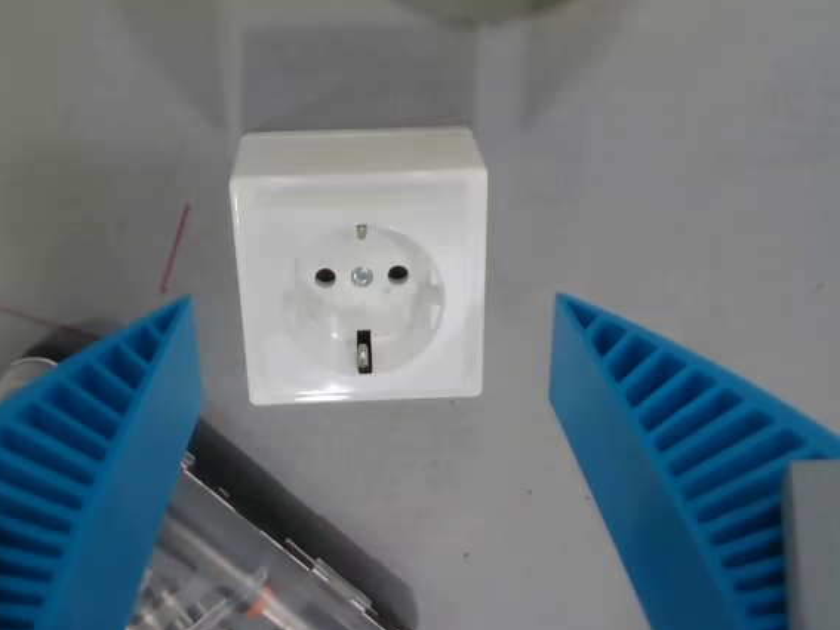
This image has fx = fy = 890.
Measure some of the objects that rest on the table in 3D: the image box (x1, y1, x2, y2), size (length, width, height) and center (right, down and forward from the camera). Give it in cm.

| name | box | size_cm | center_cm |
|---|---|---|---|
| white power socket | [231, 127, 487, 405] | [6.0, 5.9, 5.1] | [-1.5, -1.6, 23.7] |

